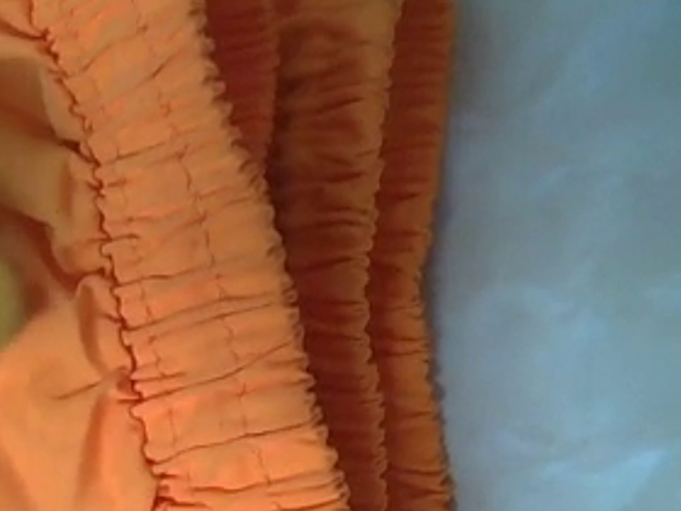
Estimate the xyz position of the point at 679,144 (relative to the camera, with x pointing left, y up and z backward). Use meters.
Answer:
(-0.059, 0.019, -0.184)

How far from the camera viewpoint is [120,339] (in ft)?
0.578

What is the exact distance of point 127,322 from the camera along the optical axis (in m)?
0.175

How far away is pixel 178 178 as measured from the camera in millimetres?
169

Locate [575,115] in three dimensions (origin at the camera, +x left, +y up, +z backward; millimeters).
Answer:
(-43, 26, -193)

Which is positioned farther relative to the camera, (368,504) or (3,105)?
(3,105)

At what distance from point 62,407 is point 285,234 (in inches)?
2.22

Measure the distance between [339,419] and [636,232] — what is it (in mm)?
63

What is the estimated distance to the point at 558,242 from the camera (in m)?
0.191

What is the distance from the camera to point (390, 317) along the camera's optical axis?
0.190 m

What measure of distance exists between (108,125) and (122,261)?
0.99 inches

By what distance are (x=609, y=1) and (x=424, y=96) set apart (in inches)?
1.48

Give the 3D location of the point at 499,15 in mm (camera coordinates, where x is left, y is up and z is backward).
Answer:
(-31, 47, -203)

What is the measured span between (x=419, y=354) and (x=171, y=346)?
0.050 meters

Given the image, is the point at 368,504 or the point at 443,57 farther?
the point at 443,57

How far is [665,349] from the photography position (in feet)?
0.589

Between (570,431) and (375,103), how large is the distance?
0.232 ft

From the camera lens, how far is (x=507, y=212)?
197 millimetres

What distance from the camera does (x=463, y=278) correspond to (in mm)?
199

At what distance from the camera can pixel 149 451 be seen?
17.4 cm
